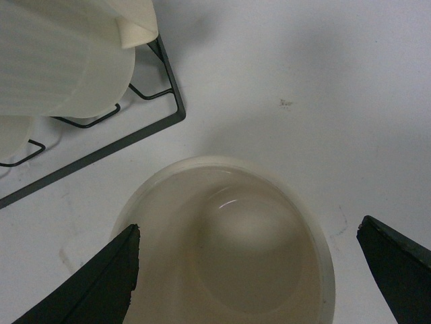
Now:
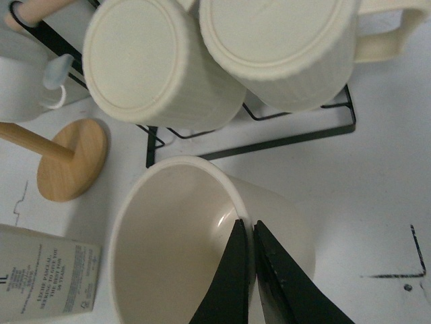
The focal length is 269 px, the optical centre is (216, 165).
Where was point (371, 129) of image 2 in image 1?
[200, 112]
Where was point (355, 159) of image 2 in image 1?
[189, 148]
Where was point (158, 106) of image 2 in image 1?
out of view
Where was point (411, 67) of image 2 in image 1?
[227, 38]
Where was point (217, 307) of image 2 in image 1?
on the gripper
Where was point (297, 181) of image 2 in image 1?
[139, 185]
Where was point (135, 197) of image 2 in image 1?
out of view
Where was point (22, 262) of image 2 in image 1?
out of view
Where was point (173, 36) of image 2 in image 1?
out of view
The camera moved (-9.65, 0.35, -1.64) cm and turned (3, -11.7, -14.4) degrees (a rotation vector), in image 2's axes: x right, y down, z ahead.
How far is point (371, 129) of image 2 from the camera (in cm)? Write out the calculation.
Same point in image 1: (200, 112)
Lens distortion: small
Corrected for the turn = (200, 112) rotated by (-3, 11.7, 14.4) degrees = (267, 130)
Shift in x = 267 - 371 = -104 px
Pixels from centre = 267 - 216 = 51 px
Depth = (focal length * move right - pixels from centre * move ahead) / shift = (269 * (-9.65) - 51 * (-1.64)) / (-104) = (-2595.85 - (-83.64)) / (-104) = -2512.21 / (-104) = 24.2 cm
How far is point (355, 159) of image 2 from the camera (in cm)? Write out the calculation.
Same point in image 1: (189, 148)
Lens distortion: small
Corrected for the turn = (189, 148) rotated by (-3, 11.7, 14.4) degrees = (247, 163)
Shift in x = 247 - 355 = -108 px
Pixels from centre = 247 - 216 = 31 px
Depth = (focal length * move right - pixels from centre * move ahead) / shift = (269 * (-9.65) - 31 * (-1.64)) / (-108) = (-2595.85 - (-50.84)) / (-108) = -2545.01 / (-108) = 23.6 cm
